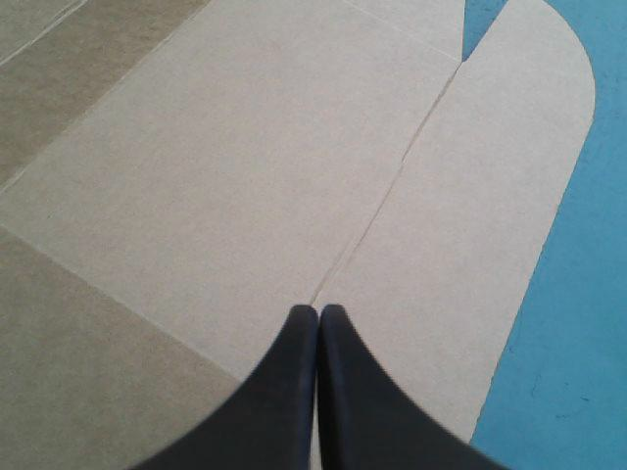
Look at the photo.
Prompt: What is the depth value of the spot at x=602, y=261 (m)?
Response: 0.295m

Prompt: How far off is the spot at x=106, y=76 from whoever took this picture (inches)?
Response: 13.0in

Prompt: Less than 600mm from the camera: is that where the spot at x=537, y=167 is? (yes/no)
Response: yes

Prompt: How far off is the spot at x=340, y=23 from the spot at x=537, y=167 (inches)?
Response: 7.2in

